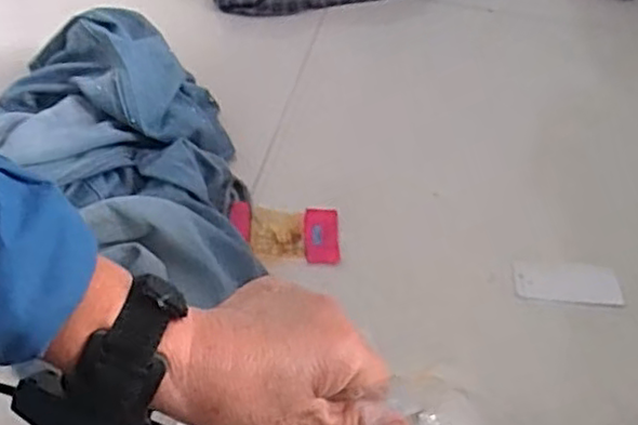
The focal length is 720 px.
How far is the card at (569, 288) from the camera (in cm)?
69.7
